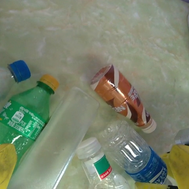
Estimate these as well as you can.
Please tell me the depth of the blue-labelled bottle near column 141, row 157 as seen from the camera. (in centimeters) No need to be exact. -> It's about 26 centimeters away.
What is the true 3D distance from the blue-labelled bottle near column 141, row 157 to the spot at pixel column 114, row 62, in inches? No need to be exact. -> Approximately 8 inches.
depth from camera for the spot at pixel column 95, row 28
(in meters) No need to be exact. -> I'd estimate 0.35 meters.
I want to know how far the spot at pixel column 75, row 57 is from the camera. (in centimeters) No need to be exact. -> About 31 centimeters from the camera.
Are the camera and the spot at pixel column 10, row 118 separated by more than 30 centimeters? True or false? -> false
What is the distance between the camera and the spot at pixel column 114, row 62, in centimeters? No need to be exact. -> The spot at pixel column 114, row 62 sits about 35 centimeters away.
